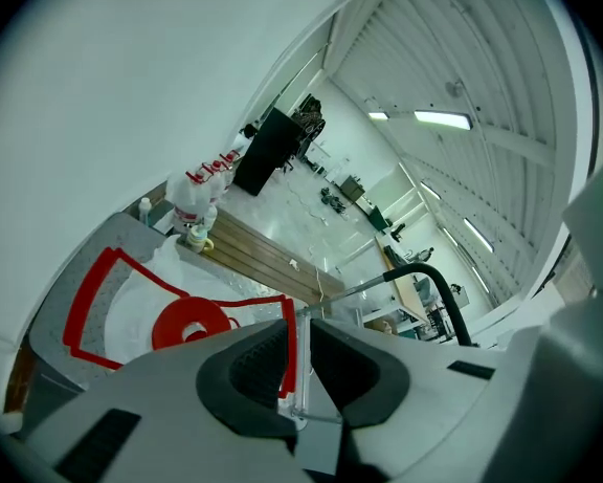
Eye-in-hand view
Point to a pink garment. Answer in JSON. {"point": null}
Q: distance between the spot at pixel column 227, row 121 and the spot at pixel column 304, row 335 (feet)? Answer in JSON. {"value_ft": 5.3}
Let me know whether the jug at column 187, row 197 is farther from the camera than 2 ft. Answer in JSON. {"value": true}
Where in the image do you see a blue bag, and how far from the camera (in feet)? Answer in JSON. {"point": null, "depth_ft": null}
